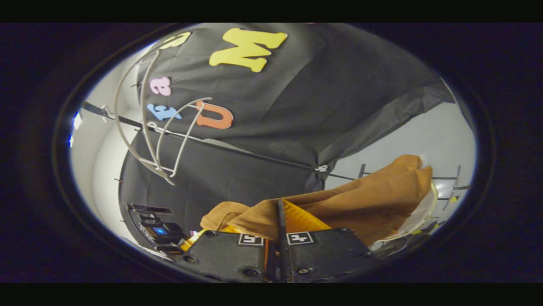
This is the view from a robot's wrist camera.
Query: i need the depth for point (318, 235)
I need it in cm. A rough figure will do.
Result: Approximately 7 centimetres
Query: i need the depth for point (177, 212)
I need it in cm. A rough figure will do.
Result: Approximately 115 centimetres
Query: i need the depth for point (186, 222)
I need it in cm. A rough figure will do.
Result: Approximately 114 centimetres
